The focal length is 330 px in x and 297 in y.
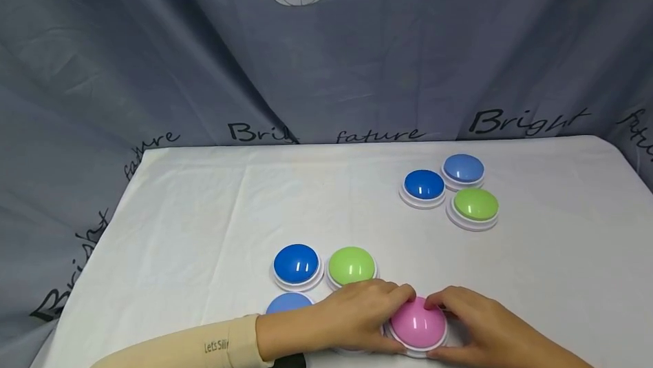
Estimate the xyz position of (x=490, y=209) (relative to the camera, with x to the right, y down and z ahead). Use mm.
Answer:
(287, 49, 570)

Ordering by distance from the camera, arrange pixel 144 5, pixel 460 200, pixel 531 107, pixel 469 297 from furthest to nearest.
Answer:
pixel 531 107 > pixel 460 200 > pixel 144 5 > pixel 469 297

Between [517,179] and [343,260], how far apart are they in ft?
1.267

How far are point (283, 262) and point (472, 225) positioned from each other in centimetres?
33.2

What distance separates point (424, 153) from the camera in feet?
2.300

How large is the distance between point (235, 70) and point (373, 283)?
0.441m

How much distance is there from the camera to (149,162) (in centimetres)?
72.8

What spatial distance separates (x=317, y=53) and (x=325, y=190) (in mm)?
277

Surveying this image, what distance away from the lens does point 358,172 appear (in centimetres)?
66.8

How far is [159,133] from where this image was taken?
73.1cm

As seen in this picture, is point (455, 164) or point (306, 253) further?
point (455, 164)

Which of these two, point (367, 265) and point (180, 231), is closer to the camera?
point (367, 265)

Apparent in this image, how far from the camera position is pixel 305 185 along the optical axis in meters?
0.660

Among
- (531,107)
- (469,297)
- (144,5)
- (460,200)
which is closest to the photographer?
(469,297)

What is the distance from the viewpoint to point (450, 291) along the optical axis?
426mm

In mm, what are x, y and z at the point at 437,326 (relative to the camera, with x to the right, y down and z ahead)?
(148, 212, 436)

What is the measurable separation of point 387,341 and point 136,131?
0.673 m

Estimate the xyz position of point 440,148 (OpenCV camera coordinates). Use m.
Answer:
(0.248, -0.086, 0.708)

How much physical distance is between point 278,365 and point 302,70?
19.14 inches

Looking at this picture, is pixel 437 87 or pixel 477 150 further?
pixel 477 150

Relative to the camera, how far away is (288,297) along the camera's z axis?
0.487 meters

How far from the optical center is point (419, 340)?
434 mm

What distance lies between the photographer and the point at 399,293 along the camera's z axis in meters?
0.409
